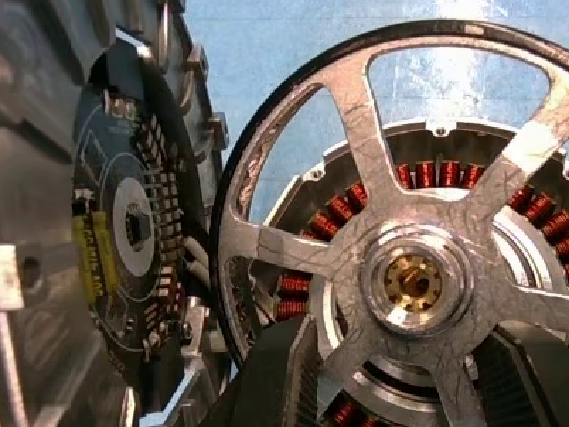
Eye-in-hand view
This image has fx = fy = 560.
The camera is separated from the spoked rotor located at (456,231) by 8.9 cm.
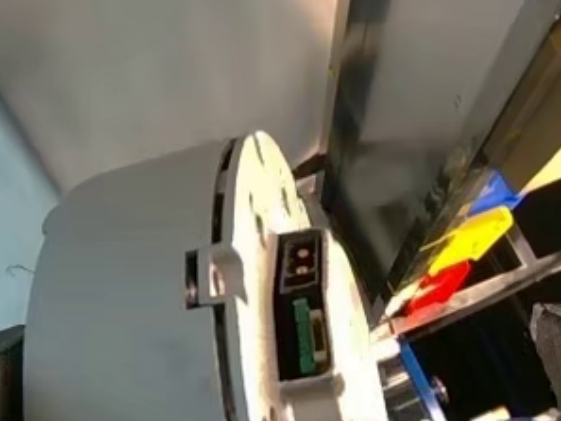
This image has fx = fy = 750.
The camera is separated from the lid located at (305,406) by 8.6 cm.
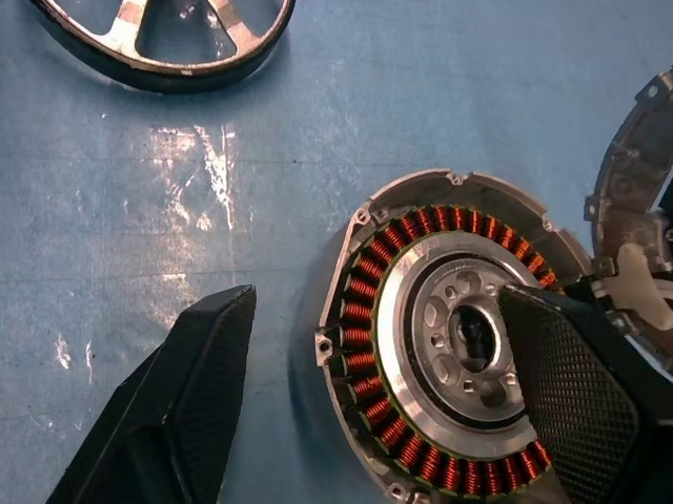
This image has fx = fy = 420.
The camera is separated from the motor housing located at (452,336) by 12.7 cm.
